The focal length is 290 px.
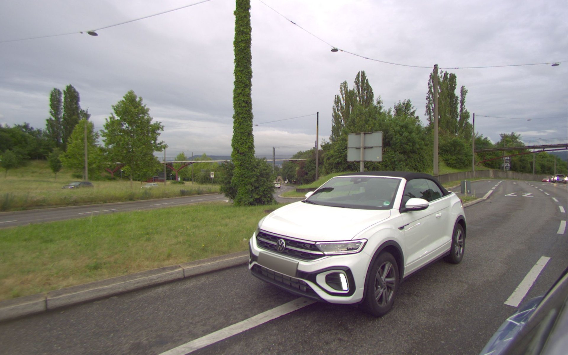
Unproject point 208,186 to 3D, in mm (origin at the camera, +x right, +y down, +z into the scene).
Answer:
(-11647, 1962, 47845)

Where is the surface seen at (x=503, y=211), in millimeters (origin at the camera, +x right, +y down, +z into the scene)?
(8709, 1396, 11452)

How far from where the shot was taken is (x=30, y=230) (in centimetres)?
846

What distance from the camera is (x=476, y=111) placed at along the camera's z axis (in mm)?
54039

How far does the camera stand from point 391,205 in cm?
358

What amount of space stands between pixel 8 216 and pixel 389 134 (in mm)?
34267

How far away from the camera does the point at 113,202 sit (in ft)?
75.6

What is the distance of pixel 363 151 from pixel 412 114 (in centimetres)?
2747

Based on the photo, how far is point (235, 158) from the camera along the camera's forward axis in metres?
16.0

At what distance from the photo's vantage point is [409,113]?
3763 centimetres

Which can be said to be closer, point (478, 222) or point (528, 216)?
point (478, 222)

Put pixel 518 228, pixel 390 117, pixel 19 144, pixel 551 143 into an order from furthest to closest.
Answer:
pixel 19 144 → pixel 551 143 → pixel 390 117 → pixel 518 228

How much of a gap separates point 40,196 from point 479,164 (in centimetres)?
7648

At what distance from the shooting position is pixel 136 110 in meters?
30.4

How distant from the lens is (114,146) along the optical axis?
32.2 metres

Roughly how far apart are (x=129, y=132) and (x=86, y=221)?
23.5 metres

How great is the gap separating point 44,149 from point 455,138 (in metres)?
96.1

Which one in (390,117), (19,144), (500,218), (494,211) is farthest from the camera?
(19,144)

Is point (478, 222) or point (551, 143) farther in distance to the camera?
point (551, 143)

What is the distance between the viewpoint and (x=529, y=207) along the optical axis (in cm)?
1250

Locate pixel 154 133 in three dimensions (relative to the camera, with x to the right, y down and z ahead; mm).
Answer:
(-13059, -4083, 30436)

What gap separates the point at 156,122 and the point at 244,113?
65.2 feet

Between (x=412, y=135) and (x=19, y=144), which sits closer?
(x=412, y=135)
